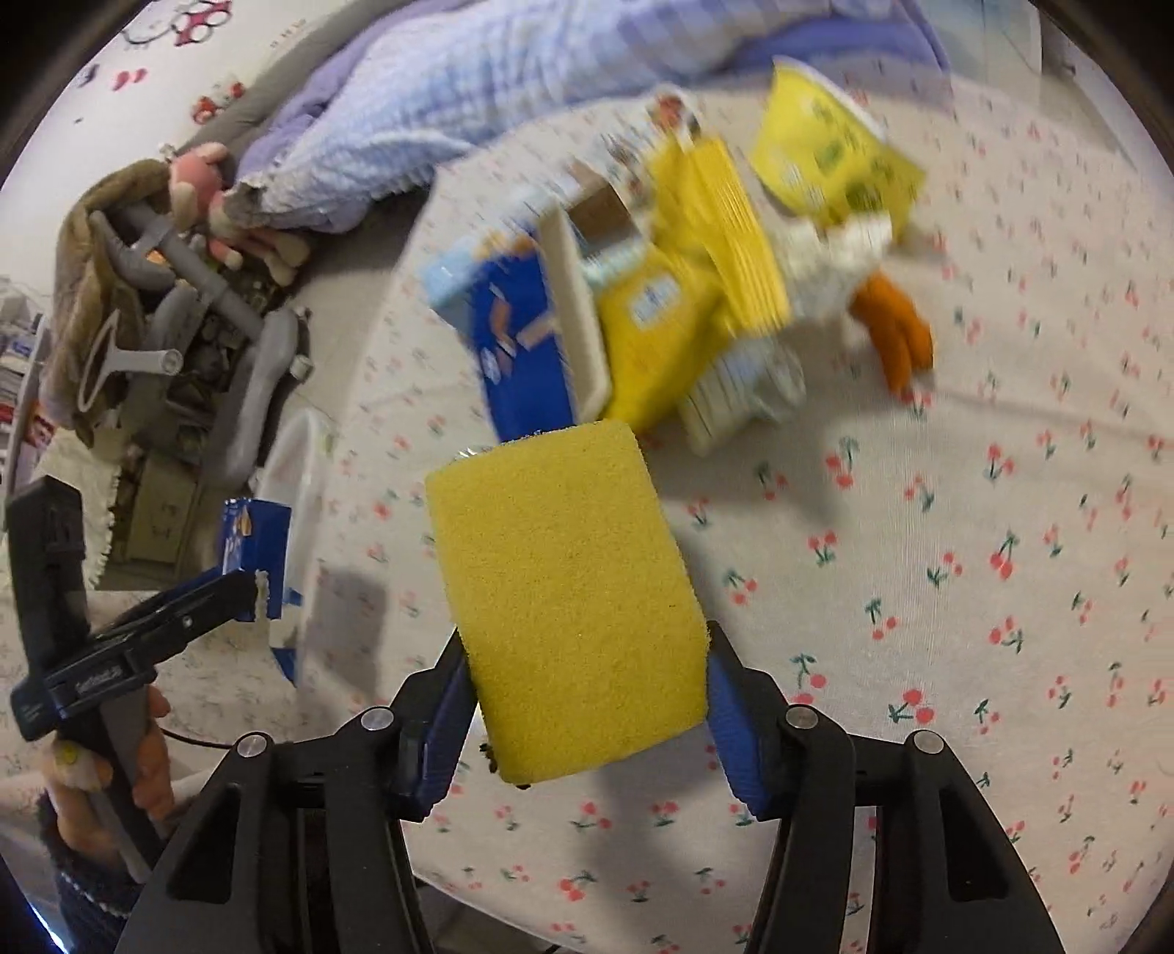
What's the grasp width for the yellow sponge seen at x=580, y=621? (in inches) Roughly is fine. 2
